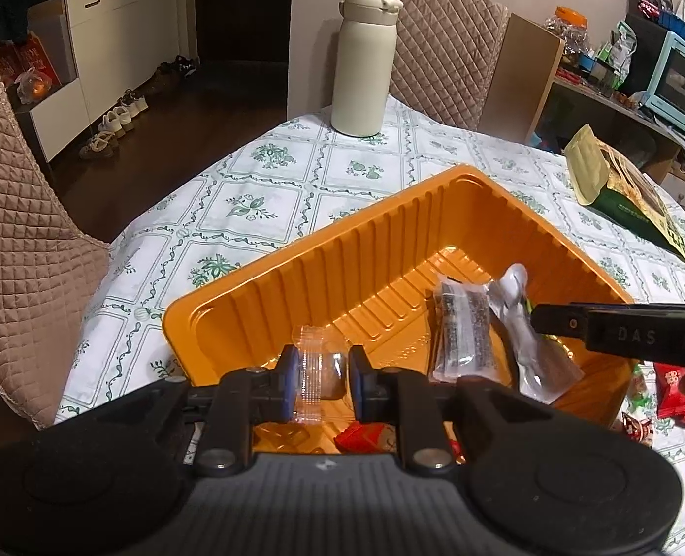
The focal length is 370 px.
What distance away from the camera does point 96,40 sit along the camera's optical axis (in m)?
1.371

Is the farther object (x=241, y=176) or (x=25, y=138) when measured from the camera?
(x=25, y=138)

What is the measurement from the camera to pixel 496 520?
0.043 meters

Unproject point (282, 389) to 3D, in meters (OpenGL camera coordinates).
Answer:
(-0.017, -0.032, -0.100)

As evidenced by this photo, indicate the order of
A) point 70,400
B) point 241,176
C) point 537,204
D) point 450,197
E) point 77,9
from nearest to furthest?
point 70,400
point 450,197
point 241,176
point 537,204
point 77,9

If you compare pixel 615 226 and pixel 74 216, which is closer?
pixel 615 226

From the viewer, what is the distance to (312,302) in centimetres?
23.6

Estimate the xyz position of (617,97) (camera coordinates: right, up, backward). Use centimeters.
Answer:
(86.9, 54.7, -79.7)

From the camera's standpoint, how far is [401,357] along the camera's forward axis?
0.248 m

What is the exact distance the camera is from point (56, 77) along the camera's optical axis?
1244 millimetres

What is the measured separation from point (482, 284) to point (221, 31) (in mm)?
2978

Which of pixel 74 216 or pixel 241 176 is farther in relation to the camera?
pixel 74 216

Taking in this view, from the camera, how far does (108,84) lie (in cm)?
163.0

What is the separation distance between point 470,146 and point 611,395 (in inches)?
15.18

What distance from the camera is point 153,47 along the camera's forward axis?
6.397 feet

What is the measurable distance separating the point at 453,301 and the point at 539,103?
2.756 ft

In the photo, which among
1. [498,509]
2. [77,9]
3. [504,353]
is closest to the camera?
[498,509]

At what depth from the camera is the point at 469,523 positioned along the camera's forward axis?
0.146 ft

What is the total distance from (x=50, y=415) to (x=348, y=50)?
0.734 m

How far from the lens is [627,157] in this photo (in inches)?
39.19

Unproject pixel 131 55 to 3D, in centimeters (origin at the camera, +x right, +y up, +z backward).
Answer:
(-133.4, 141.3, -173.2)

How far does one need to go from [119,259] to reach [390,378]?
0.977ft

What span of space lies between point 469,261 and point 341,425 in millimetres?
184
